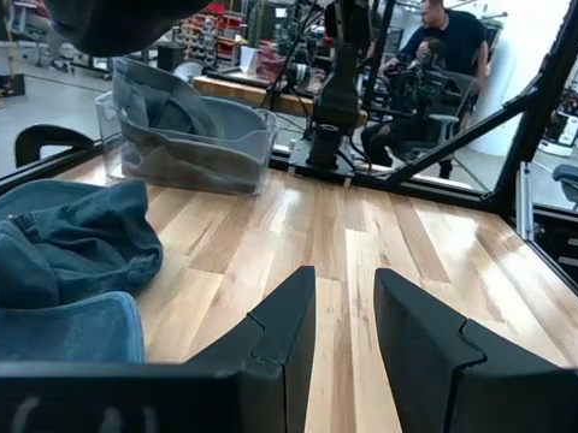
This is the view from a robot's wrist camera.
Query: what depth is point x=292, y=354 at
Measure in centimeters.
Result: 6.3 cm
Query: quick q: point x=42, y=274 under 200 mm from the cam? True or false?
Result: false
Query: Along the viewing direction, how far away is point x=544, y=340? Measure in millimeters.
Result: 386 mm
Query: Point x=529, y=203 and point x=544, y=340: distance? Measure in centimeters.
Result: 34.7 cm
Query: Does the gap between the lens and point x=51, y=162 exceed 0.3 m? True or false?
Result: true
